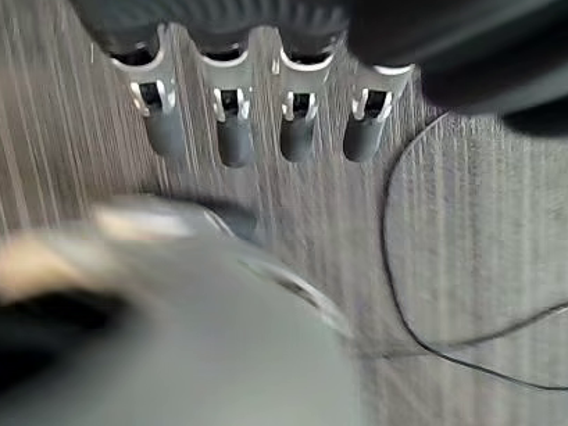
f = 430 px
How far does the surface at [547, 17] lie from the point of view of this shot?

0.080 m.

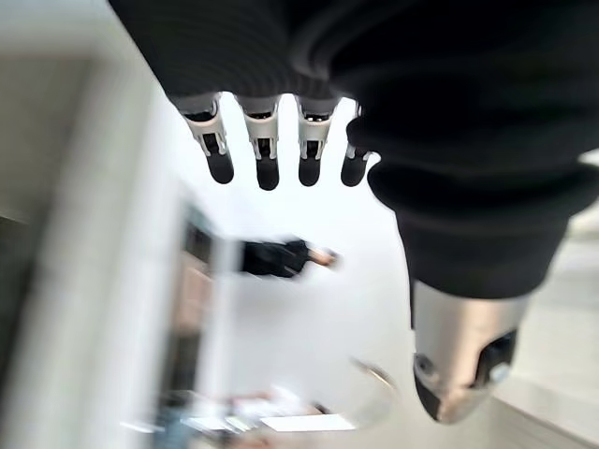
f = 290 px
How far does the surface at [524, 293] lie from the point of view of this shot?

0.081 m.

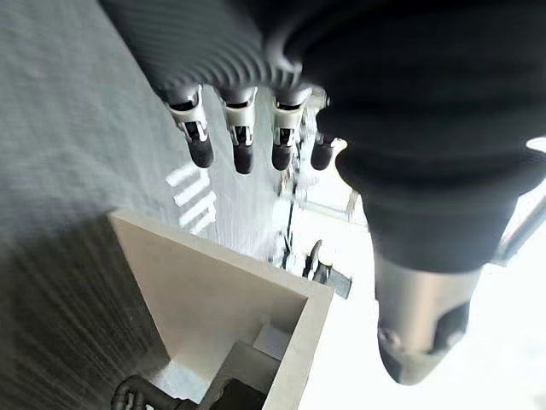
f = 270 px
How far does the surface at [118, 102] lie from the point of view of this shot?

0.731 m.

